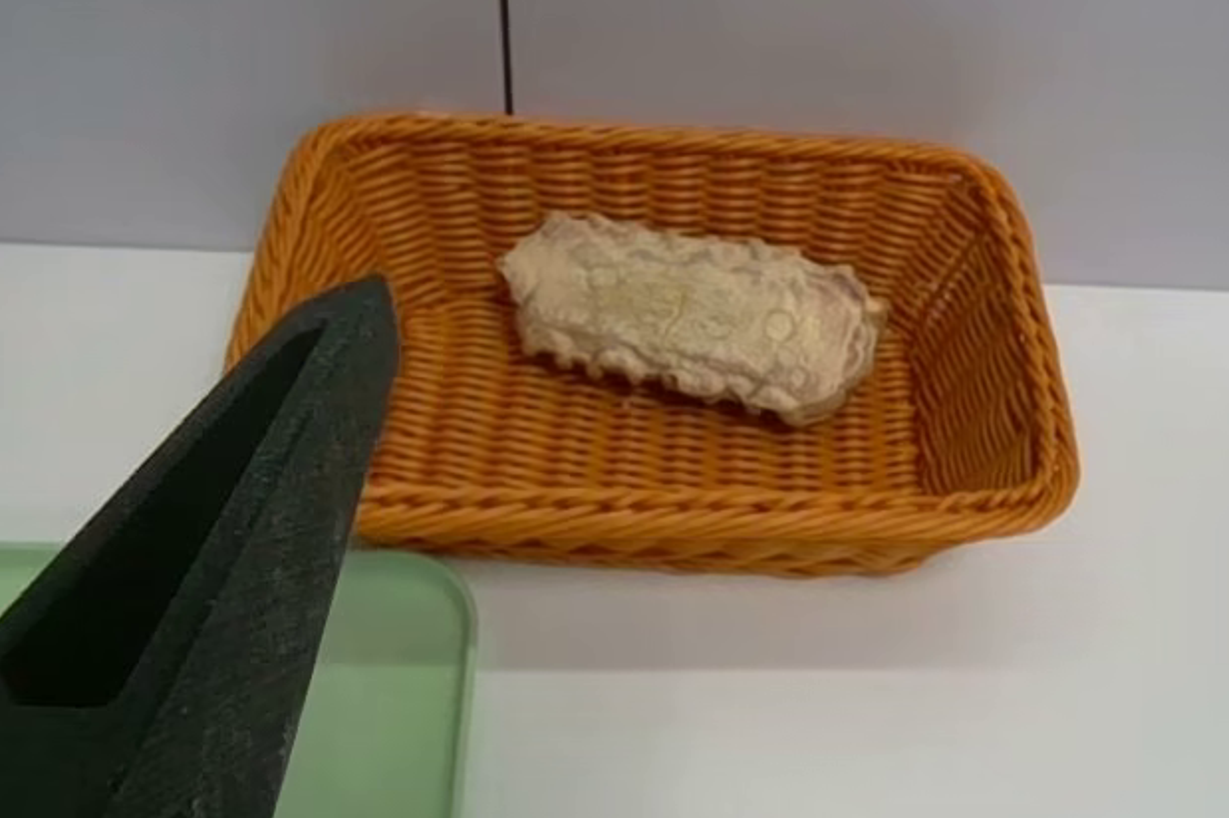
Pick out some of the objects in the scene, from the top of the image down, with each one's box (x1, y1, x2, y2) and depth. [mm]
- orange wicker basket: [230, 115, 1076, 576], 523 mm
- beige bread: [498, 212, 886, 425], 516 mm

